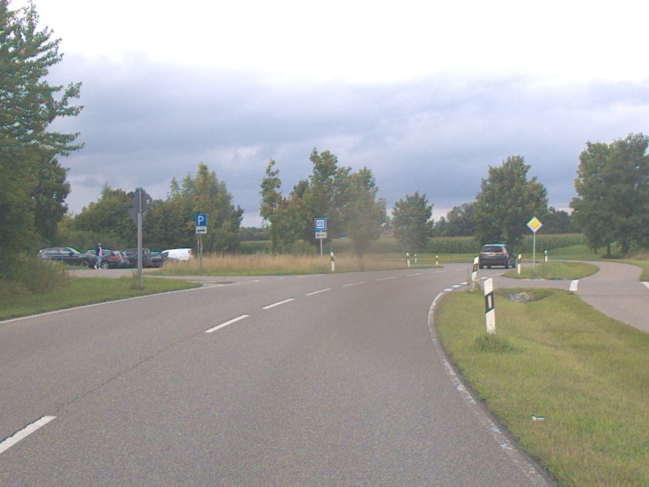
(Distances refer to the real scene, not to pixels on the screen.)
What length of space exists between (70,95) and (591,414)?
20.2 metres

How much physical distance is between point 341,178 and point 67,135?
40.3 meters

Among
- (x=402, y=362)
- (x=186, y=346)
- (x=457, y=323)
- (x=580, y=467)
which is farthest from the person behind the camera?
(x=457, y=323)

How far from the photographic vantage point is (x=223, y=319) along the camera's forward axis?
1859 cm

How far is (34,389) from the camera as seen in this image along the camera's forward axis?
377 inches

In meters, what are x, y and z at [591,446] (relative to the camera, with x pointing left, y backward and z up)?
(-1.97, -7.27, -1.43)

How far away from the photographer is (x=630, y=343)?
630 inches

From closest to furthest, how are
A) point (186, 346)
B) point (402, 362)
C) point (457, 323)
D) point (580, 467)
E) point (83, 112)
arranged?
1. point (580, 467)
2. point (402, 362)
3. point (186, 346)
4. point (457, 323)
5. point (83, 112)

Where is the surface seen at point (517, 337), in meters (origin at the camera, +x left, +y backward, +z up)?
(-3.17, -16.10, -1.47)

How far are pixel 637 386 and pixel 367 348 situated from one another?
414 cm

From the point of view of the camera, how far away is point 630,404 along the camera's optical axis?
32.1 feet

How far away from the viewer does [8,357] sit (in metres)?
12.2

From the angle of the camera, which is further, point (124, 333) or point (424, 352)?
point (124, 333)

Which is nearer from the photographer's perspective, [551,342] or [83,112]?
[551,342]

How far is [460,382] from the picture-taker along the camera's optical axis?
11109 mm

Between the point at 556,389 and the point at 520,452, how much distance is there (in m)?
3.18

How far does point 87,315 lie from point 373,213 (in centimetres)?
5433

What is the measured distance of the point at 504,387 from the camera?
1042cm

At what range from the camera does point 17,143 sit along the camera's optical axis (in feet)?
76.4

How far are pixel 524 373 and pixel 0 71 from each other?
16.5 metres

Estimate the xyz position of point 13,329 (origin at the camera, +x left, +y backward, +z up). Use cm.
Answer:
(514, -1567, -136)

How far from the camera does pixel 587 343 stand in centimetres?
1622

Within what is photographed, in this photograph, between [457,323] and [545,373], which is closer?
[545,373]
